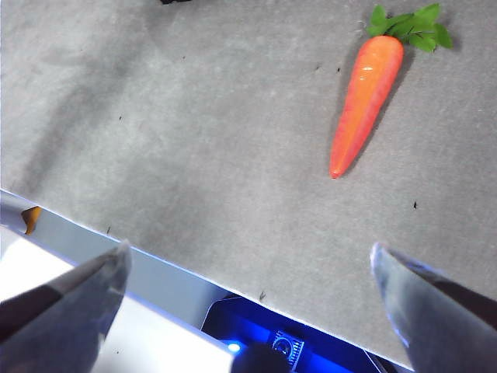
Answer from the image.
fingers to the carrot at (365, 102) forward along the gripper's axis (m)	0.216
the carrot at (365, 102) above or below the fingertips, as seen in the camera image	above
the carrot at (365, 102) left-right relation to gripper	right
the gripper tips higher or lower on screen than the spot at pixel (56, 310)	higher
